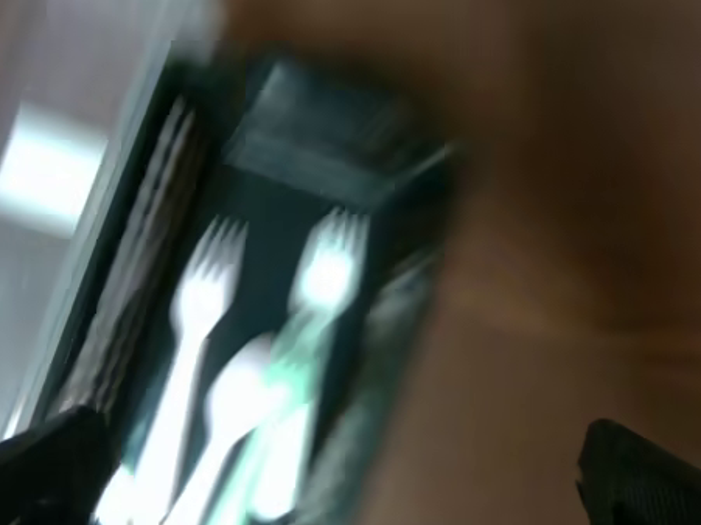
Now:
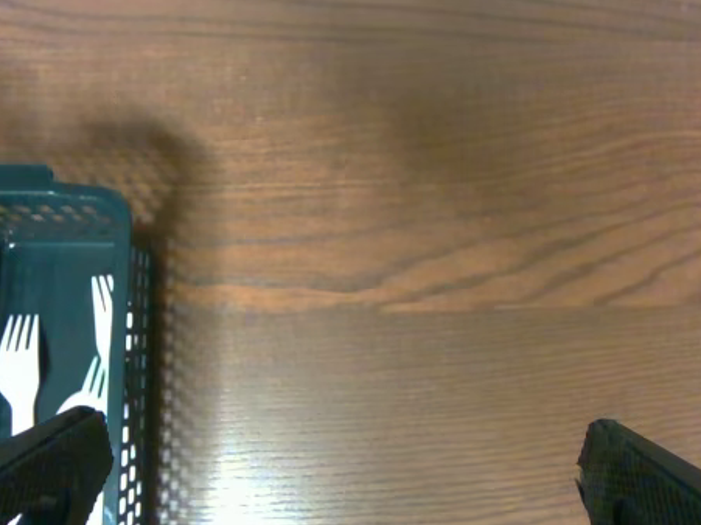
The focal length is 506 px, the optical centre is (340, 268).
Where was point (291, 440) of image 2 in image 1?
[464, 468]
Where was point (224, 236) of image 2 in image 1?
[462, 223]
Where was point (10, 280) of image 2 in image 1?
[215, 191]
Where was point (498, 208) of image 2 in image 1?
out of view
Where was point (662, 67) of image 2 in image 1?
out of view
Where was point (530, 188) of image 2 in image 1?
out of view
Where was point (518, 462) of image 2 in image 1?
out of view
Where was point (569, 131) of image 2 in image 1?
out of view
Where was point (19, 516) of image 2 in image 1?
on the gripper
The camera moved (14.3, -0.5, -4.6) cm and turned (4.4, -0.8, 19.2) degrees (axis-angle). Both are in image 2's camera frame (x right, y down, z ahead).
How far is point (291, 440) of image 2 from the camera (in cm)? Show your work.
Same point in image 1: (464, 468)
Lens distortion: small
Without the rotation = (464, 468) rotated by (-4.4, 0.8, -19.2) degrees = (543, 459)
Parallax in x = 543 - 291 = 252 px
Pixels from centre = 543 - 340 = 203 px
Depth = (focal length × move right - pixels from centre × move ahead) / parallax = (506 × 14.3 - 203 × (-4.6)) / 252 = (7235.8 - (-933.8)) / 252 = 8169.6 / 252 = 32.4 cm
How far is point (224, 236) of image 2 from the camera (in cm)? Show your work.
Same point in image 1: (462, 223)
Lens distortion: small
Without the rotation = (462, 223) rotated by (-4.4, 0.8, -19.2) degrees = (453, 223)
Parallax in x = 453 - 224 = 229 px
Pixels from centre = 453 - 340 = 113 px
Depth = (focal length × move right - pixels from centre × move ahead) / parallax = (506 × 14.3 - 113 × (-4.6)) / 229 = (7235.8 - (-519.8)) / 229 = 7755.6 / 229 = 33.9 cm
